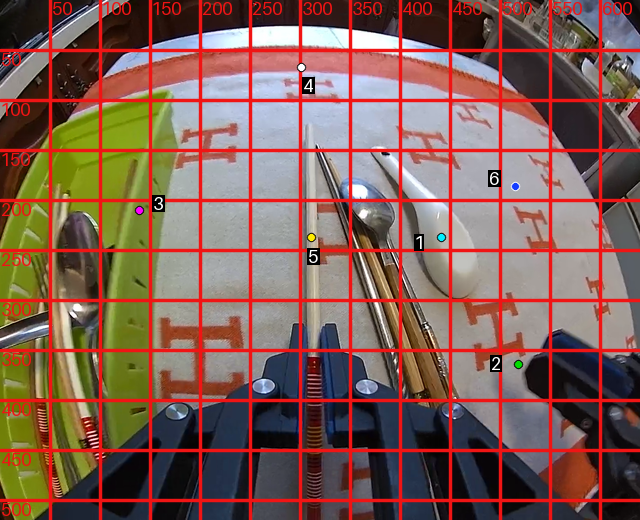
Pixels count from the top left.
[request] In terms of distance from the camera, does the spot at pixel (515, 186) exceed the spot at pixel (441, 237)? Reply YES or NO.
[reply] YES
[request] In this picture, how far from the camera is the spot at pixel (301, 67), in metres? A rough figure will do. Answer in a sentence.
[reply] The scene depth at the spot at pixel (301, 67) is 0.24 m.
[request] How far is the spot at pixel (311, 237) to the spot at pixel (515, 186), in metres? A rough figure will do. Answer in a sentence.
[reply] distance from the spot at pixel (311, 237) to the spot at pixel (515, 186) is roughly 0.21 m
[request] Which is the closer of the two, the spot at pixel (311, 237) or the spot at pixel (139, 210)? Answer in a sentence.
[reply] Looking at the spot at pixel (311, 237) and the spot at pixel (139, 210), what sits nearer the lens is the spot at pixel (139, 210).
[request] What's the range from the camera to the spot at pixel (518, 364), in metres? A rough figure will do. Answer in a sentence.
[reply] The camera is separated from the spot at pixel (518, 364) by 0.14 m.
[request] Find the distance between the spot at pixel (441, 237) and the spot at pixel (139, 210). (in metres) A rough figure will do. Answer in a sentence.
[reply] The real-world distance between the spot at pixel (441, 237) and the spot at pixel (139, 210) is approximately 0.16 m.
